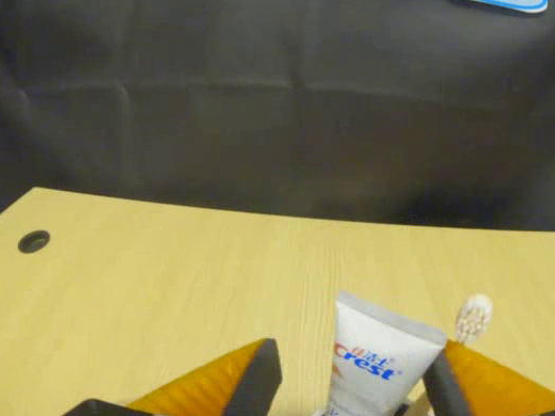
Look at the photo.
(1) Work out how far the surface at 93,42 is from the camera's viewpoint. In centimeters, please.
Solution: Depth: 55.8 cm.
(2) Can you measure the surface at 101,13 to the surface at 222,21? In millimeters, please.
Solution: Just about 303 mm.
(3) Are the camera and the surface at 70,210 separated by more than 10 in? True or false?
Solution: true
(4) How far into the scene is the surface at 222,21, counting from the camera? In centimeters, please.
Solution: Looks like 49.7 cm.
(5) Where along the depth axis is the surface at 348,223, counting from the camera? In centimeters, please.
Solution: I'd estimate 52.1 cm.
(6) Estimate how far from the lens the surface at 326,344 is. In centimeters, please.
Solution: I'd estimate 32.5 cm.
